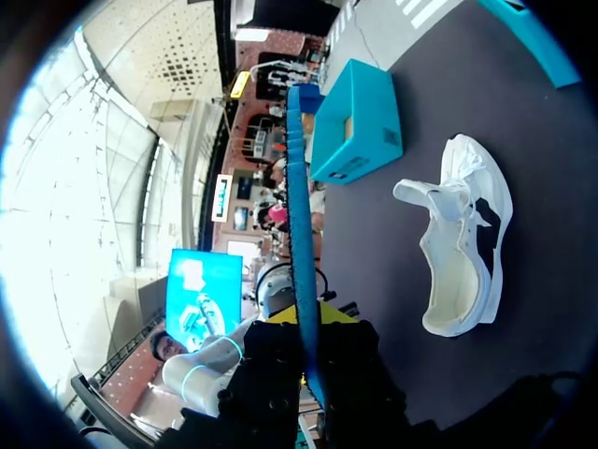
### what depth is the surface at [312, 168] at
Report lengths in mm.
I'd estimate 731 mm.

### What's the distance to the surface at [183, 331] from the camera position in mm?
About 1151 mm.

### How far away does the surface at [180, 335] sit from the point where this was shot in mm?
Looks like 1132 mm.

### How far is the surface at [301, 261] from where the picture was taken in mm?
Roughly 76 mm from the viewpoint.

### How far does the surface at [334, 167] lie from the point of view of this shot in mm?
Looks like 568 mm.

